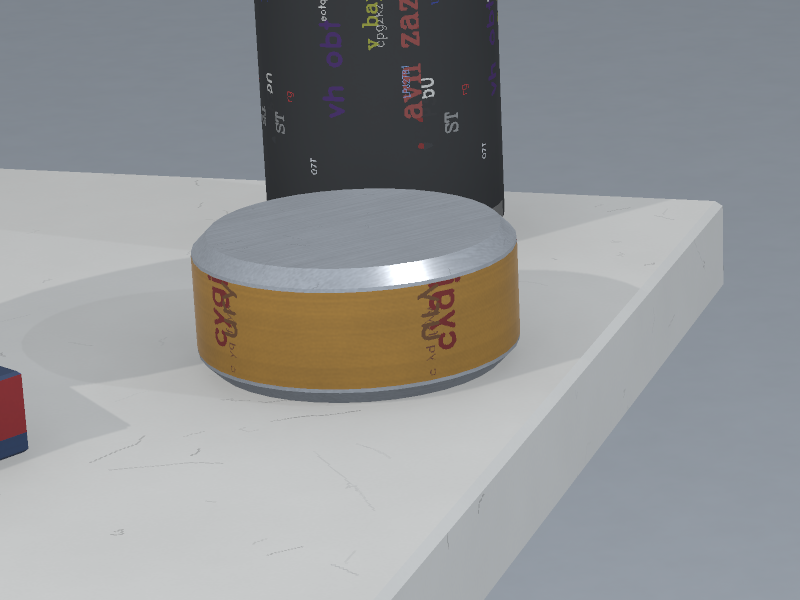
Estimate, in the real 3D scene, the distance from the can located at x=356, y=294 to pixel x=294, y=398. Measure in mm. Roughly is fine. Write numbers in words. Thirty-four millimetres
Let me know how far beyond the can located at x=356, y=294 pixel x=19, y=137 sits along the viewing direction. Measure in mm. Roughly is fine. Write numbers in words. Three thousand four hundred thirty-seven millimetres
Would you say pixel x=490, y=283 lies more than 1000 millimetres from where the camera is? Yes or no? No
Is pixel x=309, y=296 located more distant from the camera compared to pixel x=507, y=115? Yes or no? No
